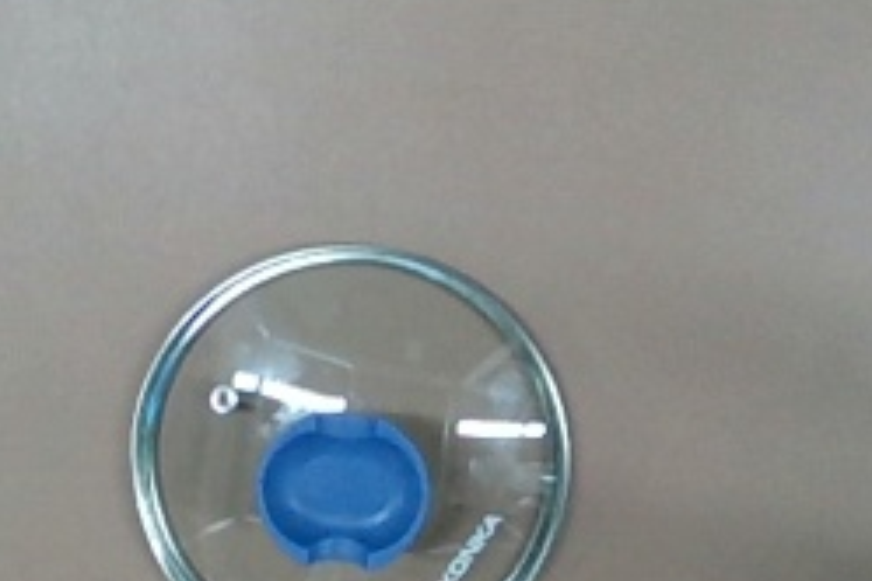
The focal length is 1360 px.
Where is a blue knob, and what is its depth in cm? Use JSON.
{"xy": [344, 474], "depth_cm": 49.8}
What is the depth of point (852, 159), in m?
0.531
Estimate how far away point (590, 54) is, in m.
0.530
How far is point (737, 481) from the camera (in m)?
0.544
